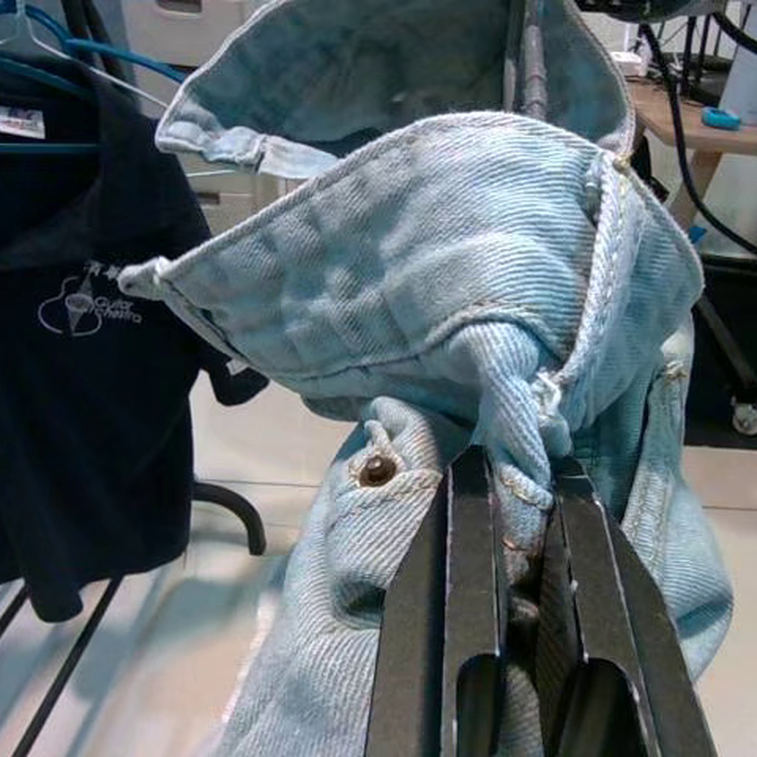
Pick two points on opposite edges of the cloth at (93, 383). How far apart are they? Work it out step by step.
Actual size ≈ 54.7 cm
Edges: (93, 78), (93, 579)
Size in the image = 579 - 78 = 501 px
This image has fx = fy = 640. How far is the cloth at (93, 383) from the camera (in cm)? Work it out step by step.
Distance from the camera = focal length × actual size / size in the image = 640 × 54.7 / 501 = 69.9 cm
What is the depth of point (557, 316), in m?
0.094
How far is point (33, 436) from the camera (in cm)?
62.8
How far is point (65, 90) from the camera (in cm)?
56.3
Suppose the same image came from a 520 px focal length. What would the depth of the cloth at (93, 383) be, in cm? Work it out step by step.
Distance from the camera = focal length × actual size / size in the image = 520 × 54.7 / 501 = 56.8 cm
